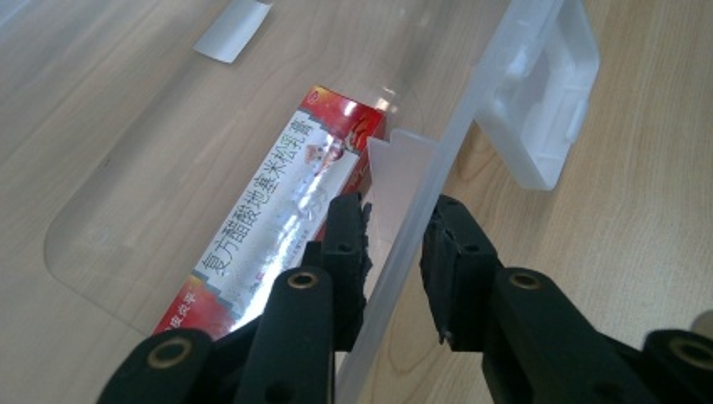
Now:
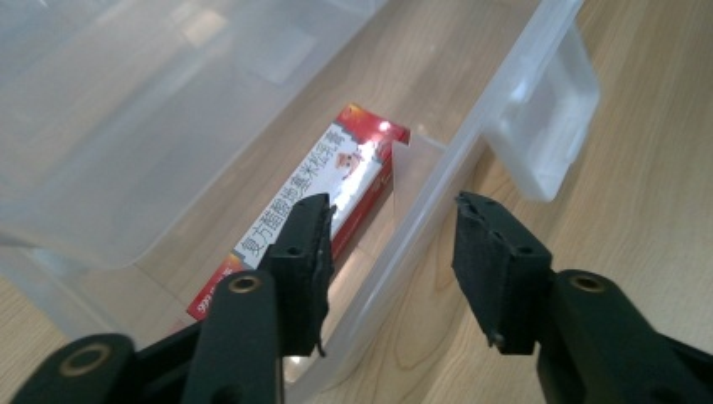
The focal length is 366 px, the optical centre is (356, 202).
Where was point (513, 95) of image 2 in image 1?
[511, 69]
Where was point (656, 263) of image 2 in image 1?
[652, 234]
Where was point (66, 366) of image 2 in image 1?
on the gripper
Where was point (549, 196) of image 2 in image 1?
[549, 182]
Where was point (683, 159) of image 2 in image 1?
[672, 118]
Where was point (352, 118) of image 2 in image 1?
[319, 102]
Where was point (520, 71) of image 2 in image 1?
[518, 40]
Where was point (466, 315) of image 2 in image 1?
hidden
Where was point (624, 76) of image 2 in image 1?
[608, 30]
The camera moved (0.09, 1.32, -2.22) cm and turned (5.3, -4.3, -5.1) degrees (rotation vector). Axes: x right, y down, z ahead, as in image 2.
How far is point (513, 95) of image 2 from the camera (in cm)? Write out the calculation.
In image 1: (511, 69)
Lens distortion: small
With the camera's turn undone = (511, 69) rotated by (-5.3, 4.3, 5.1) degrees = (550, 118)
Parallax in x = 550 − 513 = 37 px
Pixels from centre = 550 − 356 = 194 px
Depth = (focal length × move right − pixels from centre × move ahead) / parallax = (366 × 0.09 − 194 × (-2.22)) / 37 = (32.94 − (-430.68)) / 37 = 463.62 / 37 = 12.5 cm
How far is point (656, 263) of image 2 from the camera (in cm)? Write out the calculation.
In image 1: (652, 234)
Lens distortion: small
With the camera's turn undone = (652, 234) rotated by (-5.3, 4.3, 5.1) degrees = (700, 302)
Parallax in x = 700 − 656 = 44 px
Pixels from centre = 700 − 356 = 344 px
Depth = (focal length × move right − pixels from centre × move ahead) / parallax = (366 × 0.09 − 344 × (-2.22)) / 44 = (32.94 − (-763.68)) / 44 = 796.62 / 44 = 18.1 cm
